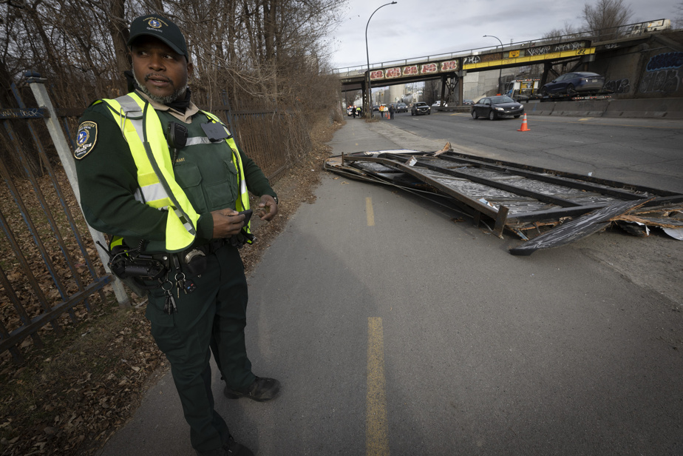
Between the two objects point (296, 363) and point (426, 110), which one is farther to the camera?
point (426, 110)

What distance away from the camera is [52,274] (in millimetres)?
2811

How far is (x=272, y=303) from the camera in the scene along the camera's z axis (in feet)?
12.0

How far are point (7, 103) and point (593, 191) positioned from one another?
15575 mm

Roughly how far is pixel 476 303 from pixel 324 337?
1684 millimetres

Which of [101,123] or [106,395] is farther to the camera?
[106,395]

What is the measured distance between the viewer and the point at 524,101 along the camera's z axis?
2978cm

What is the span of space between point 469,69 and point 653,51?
19.2m

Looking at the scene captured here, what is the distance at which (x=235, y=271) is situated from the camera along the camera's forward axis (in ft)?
6.80

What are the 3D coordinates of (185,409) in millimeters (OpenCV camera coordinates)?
(-924, 1072, 1834)

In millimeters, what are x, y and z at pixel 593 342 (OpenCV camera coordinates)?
(2198, 997, 2711)

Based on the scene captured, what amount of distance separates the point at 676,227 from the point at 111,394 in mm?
6925

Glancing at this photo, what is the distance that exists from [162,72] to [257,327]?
2.44 meters

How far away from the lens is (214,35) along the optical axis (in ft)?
29.0

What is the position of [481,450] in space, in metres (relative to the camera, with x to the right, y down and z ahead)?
(0.88, 1.40, 1.96)

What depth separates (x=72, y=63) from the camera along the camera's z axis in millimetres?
6414

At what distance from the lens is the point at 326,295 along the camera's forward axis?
3.72 m

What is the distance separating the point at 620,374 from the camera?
2387 mm

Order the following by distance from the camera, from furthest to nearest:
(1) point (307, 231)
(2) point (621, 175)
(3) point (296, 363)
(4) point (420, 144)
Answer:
(4) point (420, 144), (2) point (621, 175), (1) point (307, 231), (3) point (296, 363)

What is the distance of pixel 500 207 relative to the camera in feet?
14.3

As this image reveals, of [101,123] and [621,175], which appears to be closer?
[101,123]

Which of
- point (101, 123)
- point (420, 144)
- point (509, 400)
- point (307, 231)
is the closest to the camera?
point (101, 123)

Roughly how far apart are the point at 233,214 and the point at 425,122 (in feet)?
101
